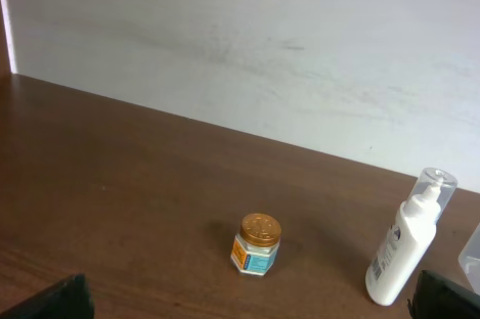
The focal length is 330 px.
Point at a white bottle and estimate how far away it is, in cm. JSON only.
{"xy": [410, 234], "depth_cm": 28.1}
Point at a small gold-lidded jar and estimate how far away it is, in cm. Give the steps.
Location: (256, 244)
Edge pixels: (246, 273), (266, 214)
Size in the image = sqrt((266 - 246)^2 + (273 - 214)^2) = 62 px
True size: about 6.0 cm
Distance from the camera = focal length * true size / size in the image = 330 * 6.0 / 62 = 31.9 cm
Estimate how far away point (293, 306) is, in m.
0.304
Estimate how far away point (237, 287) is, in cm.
30.8
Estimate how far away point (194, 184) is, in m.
0.446
